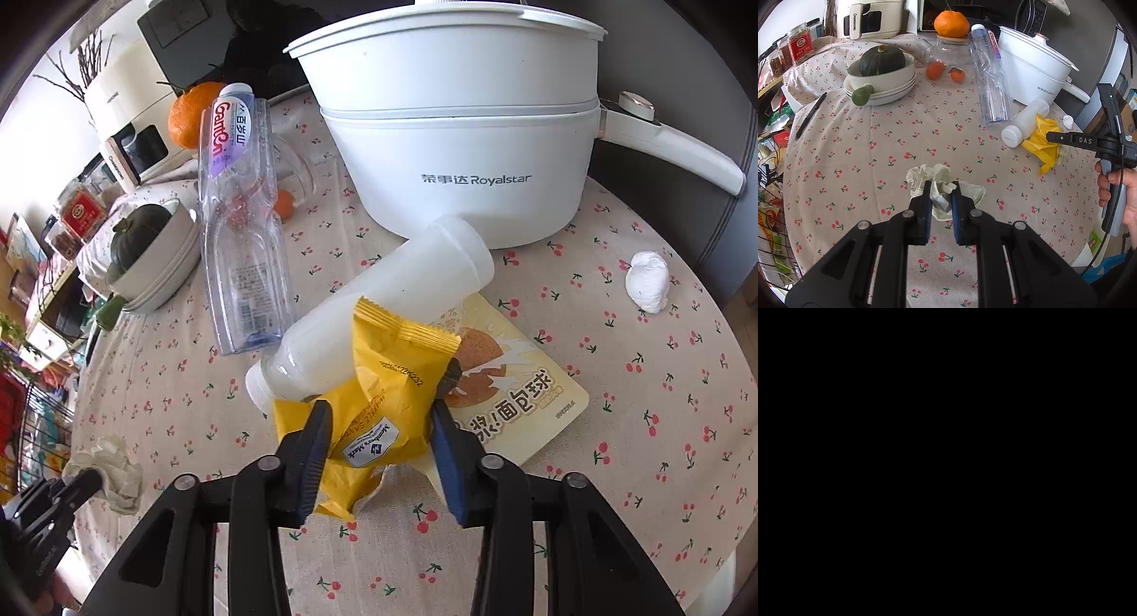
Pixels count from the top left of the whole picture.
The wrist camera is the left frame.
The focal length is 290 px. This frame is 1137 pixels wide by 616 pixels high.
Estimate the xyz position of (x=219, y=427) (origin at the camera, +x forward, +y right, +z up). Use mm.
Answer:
(194, -125, -73)

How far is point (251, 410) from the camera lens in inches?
7.69

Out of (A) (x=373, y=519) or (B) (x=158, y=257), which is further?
(B) (x=158, y=257)

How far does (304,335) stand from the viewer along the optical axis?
0.159 metres

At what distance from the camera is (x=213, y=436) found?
7.50 inches

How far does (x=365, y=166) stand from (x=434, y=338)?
0.134 m

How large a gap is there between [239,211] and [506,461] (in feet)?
0.653

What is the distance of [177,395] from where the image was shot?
22.0 centimetres

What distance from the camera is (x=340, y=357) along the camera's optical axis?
0.157 meters

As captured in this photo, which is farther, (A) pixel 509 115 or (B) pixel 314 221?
(B) pixel 314 221

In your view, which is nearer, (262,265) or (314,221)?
(262,265)

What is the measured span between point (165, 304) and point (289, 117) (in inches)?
11.53

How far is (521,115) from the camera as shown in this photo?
10.3cm

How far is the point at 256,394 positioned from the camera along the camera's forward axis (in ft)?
0.529

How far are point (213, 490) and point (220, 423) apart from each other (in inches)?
5.84

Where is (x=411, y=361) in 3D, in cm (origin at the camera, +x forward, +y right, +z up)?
(11.4, 1.2, -1.1)

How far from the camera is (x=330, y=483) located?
116mm

